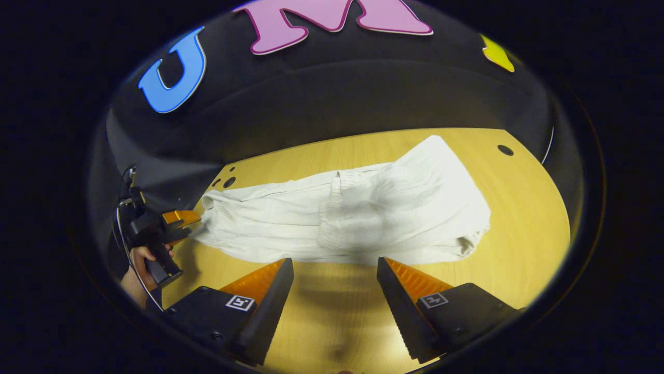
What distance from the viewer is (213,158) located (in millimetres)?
504

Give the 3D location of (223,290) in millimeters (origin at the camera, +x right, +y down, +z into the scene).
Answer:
(-74, 76, 74)

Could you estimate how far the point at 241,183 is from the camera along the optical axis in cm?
44.1

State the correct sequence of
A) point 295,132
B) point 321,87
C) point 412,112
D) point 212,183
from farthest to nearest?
point 212,183, point 295,132, point 412,112, point 321,87

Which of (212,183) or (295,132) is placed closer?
(295,132)

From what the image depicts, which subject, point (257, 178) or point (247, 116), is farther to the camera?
point (257, 178)

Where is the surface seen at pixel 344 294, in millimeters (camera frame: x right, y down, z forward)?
(16, 166, 192)

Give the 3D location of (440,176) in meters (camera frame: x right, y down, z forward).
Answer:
(0.181, -0.027, 0.236)

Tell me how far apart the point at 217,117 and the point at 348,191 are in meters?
0.42

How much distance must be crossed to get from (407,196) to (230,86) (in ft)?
1.50

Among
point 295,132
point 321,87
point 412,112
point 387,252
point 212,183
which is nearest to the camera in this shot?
point 387,252

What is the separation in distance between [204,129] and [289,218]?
0.42 metres

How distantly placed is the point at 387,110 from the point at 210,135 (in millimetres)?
530

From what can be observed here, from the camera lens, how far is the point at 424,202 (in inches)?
8.84

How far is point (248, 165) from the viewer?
495 millimetres

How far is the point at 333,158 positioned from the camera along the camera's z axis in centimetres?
40.2

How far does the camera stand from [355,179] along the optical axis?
318 millimetres

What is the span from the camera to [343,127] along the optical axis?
1.359ft

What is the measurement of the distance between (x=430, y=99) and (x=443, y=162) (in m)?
0.21

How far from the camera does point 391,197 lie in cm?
24.8

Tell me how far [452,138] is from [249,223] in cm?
56.9

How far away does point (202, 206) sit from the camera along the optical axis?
445mm
